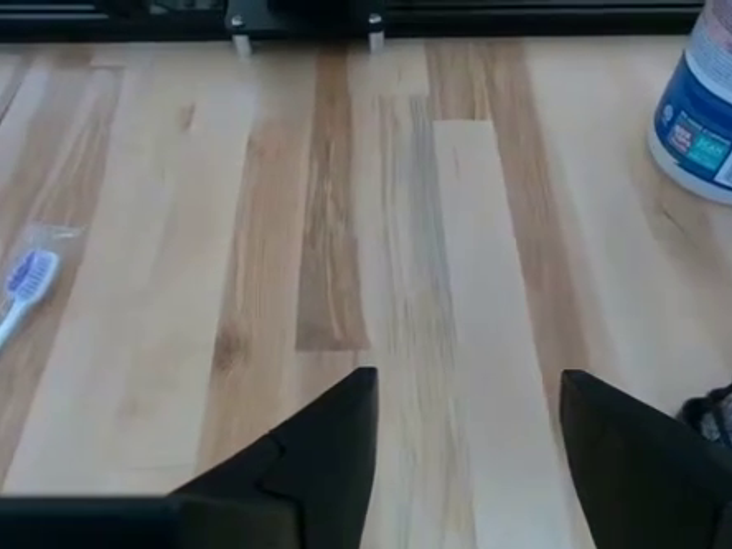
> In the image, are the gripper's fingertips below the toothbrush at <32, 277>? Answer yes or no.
Yes
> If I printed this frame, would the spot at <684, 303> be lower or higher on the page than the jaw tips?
Higher
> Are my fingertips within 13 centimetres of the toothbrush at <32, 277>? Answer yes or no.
No
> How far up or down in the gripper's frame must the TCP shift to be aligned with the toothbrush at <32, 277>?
Down 3.6 centimetres
